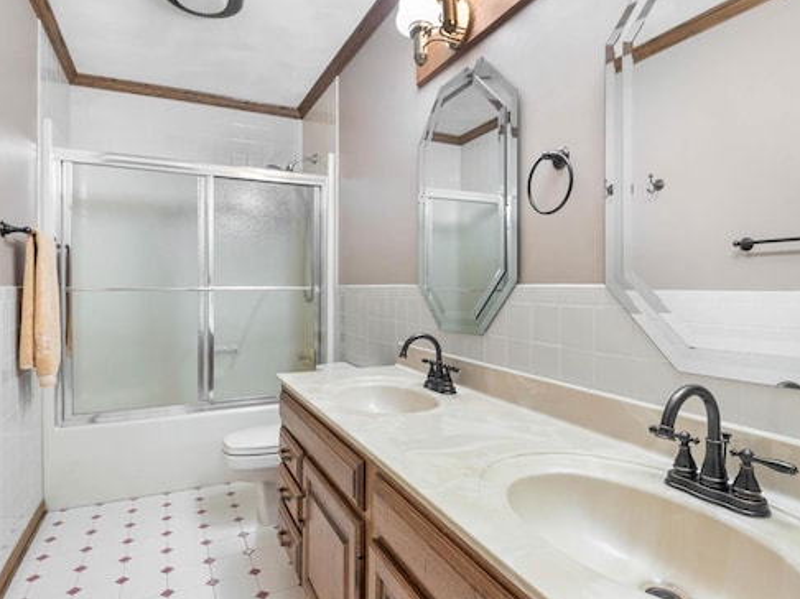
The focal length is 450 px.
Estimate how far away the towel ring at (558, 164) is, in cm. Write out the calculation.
Edge pixels: (549, 151), (549, 215)
Actual size ≈ 17.2 cm
Apparent size = 215 − 151 = 64 px
Depth = focal length × actual size / apparent size = 450 × 17.2 / 64 = 120.9 cm
